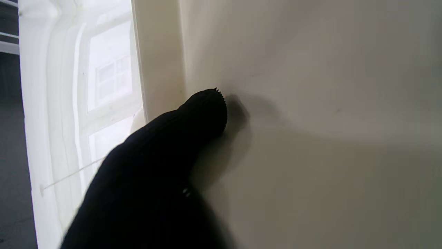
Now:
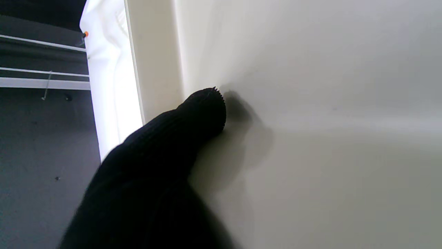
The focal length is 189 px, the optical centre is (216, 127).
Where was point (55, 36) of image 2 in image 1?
out of view
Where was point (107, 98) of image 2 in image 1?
[39, 64]
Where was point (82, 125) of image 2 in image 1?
[12, 96]
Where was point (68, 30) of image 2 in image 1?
out of view
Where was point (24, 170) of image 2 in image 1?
out of view
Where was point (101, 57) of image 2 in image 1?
[36, 16]
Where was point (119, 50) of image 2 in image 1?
[60, 12]
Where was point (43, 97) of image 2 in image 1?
out of view
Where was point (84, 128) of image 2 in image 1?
[14, 102]
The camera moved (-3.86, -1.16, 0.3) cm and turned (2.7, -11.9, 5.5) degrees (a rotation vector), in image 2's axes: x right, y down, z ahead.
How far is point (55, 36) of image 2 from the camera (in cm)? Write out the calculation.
In image 1: out of view, so can't triangulate
Depth by eye ≈ 207.5 cm
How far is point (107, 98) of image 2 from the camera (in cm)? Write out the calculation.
In image 1: (39, 64)
Lens distortion: small
Corrected for the turn = (39, 64) rotated by (-2.7, 11.9, -5.5) degrees = (99, 95)
Disparity in x = 99 − 107 = -8 px, too small to triangulate
Depth by eye ≈ 67.6 cm
